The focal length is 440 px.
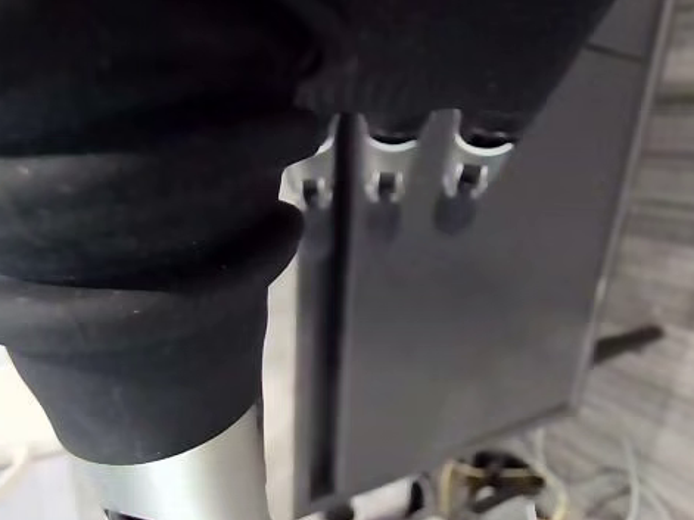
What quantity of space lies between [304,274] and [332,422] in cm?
13.7

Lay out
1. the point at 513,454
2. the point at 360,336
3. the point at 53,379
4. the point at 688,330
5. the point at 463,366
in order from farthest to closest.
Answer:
1. the point at 513,454
2. the point at 688,330
3. the point at 463,366
4. the point at 360,336
5. the point at 53,379

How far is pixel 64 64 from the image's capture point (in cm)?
4.0

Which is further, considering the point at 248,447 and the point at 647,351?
the point at 647,351

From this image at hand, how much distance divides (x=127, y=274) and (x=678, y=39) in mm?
769

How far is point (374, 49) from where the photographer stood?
6.6 centimetres

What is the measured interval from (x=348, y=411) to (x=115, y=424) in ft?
1.089

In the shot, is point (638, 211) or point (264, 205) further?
point (638, 211)

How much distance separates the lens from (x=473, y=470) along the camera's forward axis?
91.4 cm

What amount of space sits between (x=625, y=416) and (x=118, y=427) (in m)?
0.840

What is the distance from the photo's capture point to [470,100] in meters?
0.085

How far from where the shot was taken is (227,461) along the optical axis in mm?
75

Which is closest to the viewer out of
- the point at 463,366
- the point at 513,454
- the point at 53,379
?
the point at 53,379

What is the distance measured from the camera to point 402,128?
124 mm

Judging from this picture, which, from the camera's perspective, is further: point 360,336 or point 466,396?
point 466,396

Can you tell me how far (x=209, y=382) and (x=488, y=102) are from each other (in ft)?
0.232

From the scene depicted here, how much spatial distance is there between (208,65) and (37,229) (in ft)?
0.083

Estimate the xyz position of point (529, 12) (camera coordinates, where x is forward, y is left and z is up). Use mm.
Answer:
(64, -26, 35)

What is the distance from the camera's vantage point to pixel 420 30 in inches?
2.51

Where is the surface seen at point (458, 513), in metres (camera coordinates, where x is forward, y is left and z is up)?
(1.046, -0.266, -0.603)

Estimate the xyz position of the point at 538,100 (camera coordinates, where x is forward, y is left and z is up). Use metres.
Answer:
(0.088, -0.038, 0.031)

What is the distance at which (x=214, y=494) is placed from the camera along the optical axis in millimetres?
75

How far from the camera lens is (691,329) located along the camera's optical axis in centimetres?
61.8
